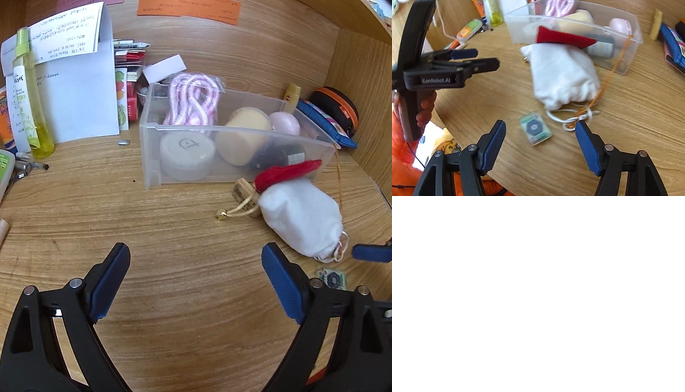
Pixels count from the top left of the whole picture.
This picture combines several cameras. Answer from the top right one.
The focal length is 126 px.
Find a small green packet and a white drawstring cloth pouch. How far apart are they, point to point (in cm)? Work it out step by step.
Small green packet: pixel (535, 128), depth ≈ 13.5 cm
White drawstring cloth pouch: pixel (562, 76), depth ≈ 14.0 cm
Offset in the image plane ≈ 6.6 cm
Depth offset = 14.0 − 13.5 = 0.5 cm
Distance = √(offset in the image plane² + depth offset²) = √(6.6² + 0.5²) = 6.6 cm
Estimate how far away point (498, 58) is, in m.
0.253
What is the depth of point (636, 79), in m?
0.170
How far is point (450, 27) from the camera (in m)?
0.324
